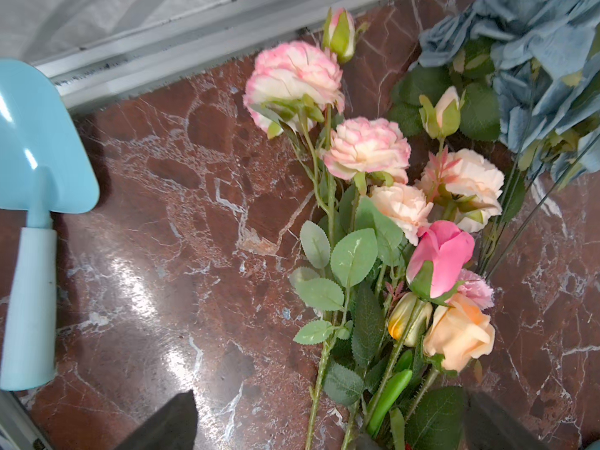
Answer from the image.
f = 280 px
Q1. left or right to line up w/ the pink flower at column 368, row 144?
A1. Right.

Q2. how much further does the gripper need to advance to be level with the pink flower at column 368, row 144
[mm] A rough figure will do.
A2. 148 millimetres.

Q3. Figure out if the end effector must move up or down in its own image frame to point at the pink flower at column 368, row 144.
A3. Up.

